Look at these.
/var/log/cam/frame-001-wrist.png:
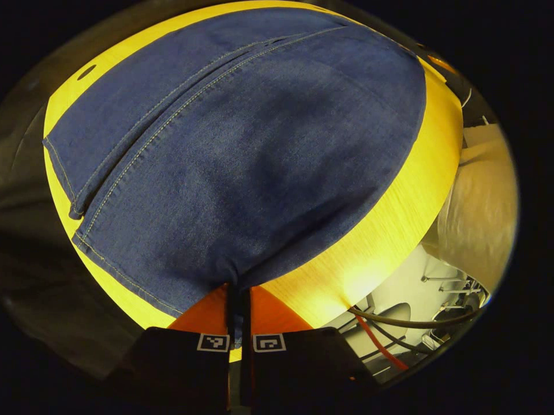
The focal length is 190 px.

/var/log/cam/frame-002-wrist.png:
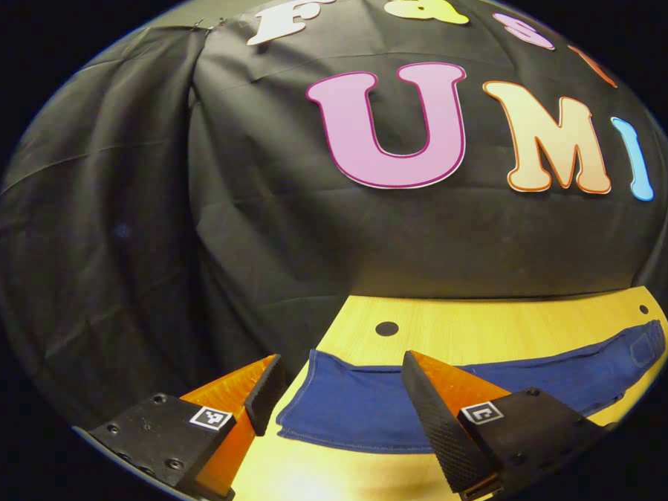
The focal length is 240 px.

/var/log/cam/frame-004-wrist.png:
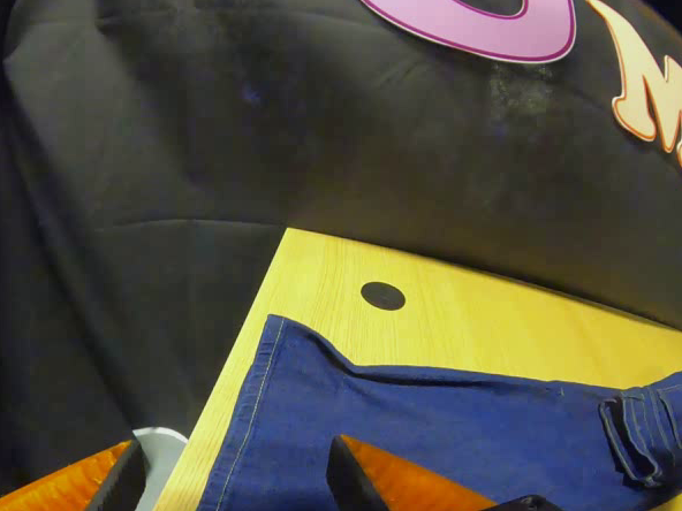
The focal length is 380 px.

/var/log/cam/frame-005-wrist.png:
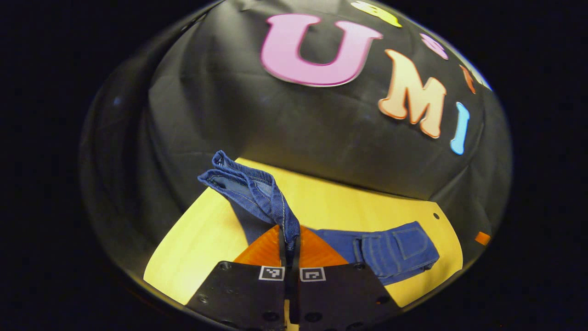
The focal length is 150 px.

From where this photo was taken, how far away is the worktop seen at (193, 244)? Approximately 8.5 inches.
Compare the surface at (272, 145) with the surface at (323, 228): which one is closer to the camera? The surface at (323, 228).
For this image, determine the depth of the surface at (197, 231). Approximately 9.8 inches.
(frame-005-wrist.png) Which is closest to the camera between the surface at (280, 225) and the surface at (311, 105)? The surface at (280, 225).
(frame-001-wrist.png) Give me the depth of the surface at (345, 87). Approximately 4.5 inches.
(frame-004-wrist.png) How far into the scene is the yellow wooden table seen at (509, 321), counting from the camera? Approximately 16.8 inches.
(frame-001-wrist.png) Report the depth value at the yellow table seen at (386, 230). Approximately 5.1 inches.
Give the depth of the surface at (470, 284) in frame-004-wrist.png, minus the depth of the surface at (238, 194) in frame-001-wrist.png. 14.7 inches.
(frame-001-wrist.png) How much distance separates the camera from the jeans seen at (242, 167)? Approximately 4.3 inches.
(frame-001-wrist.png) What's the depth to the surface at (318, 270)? Approximately 4.8 inches.
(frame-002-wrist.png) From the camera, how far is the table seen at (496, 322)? Approximately 15.1 inches.
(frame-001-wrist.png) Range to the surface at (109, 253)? Approximately 3.7 inches.
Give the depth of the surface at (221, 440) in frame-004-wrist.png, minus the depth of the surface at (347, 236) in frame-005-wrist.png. -3.6 inches.
